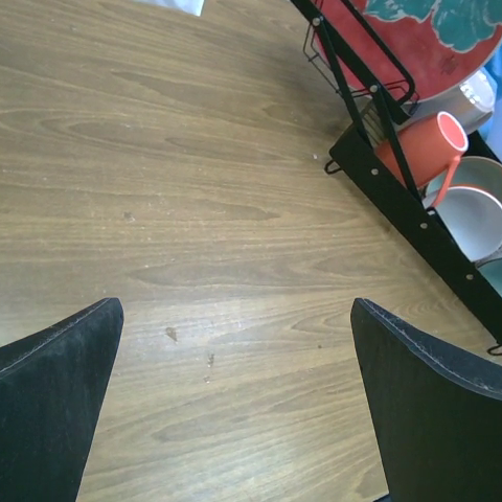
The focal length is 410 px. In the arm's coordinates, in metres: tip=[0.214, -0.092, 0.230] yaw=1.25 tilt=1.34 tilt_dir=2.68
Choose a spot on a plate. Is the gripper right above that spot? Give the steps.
Plate: at (441, 39)
Where the gripper would land: (104, 380)
Gap right in the image: about 0.249 m
Gap up in the image: about 0.335 m
Image right, in the arm's axes = (cos(yaw), sin(yaw)) = (cos(1.25), sin(1.25)) = (0.315, 0.949)
Image up, in the arm's axes = (-sin(yaw), cos(yaw)) = (-0.949, 0.315)
Move = gap right * image right + gap up * image up = 0.249 * (0.315, 0.949) + 0.335 * (-0.949, 0.315) = (-0.239, 0.342) m
Goal = tip + move = (0.214, -0.092) + (-0.239, 0.342) = (-0.025, 0.250) m
Length of the move = sqrt((-0.239)^2 + 0.342^2) = 0.417 m
Lined up (within 0.02 m)? 0.417 >= 0.02, so no
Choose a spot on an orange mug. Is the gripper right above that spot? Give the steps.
Orange mug: at (434, 141)
Where the gripper would land: (104, 380)
Gap right in the image: about 0.319 m
Gap up in the image: about 0.283 m
Image right, in the arm's axes = (cos(yaw), sin(yaw)) = (cos(1.25), sin(1.25)) = (0.315, 0.949)
Image up, in the arm's axes = (-sin(yaw), cos(yaw)) = (-0.949, 0.315)
Move = gap right * image right + gap up * image up = 0.319 * (0.315, 0.949) + 0.283 * (-0.949, 0.315) = (-0.168, 0.392) m
Goal = tip + move = (0.214, -0.092) + (-0.168, 0.392) = (0.046, 0.300) m
Length of the move = sqrt((-0.168)^2 + 0.392^2) = 0.426 m
Lined up (within 0.02 m)? 0.426 >= 0.02, so no
